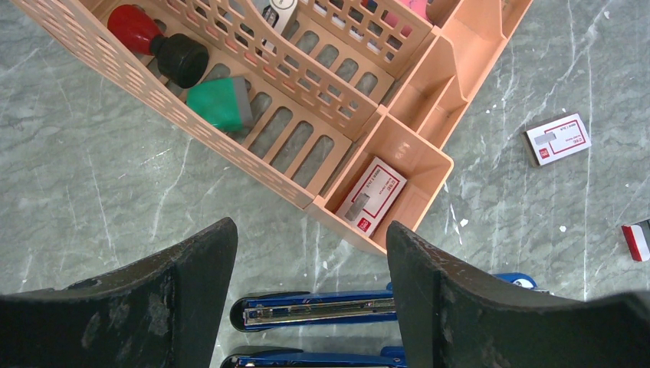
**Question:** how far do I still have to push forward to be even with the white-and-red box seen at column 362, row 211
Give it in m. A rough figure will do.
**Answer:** About 0.09 metres.

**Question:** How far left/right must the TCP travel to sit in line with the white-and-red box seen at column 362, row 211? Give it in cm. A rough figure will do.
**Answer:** Should be 4 centimetres to the right.

